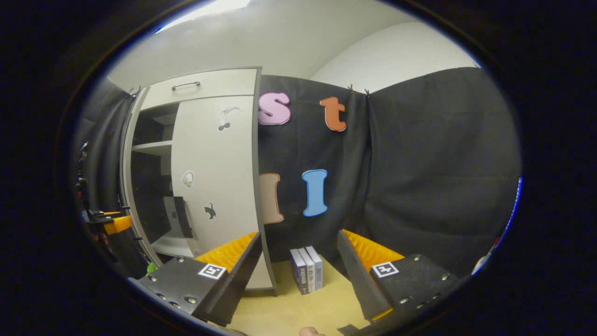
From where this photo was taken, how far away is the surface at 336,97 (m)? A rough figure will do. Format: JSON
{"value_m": 0.90}
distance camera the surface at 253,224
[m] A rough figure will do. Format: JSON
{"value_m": 0.40}
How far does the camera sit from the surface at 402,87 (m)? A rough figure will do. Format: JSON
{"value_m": 0.71}
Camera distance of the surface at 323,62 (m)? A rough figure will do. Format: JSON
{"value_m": 1.85}
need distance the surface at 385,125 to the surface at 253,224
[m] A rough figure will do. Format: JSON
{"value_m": 1.01}
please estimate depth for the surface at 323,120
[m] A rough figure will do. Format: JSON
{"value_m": 0.86}
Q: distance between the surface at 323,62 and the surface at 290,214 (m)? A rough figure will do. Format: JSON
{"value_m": 2.58}
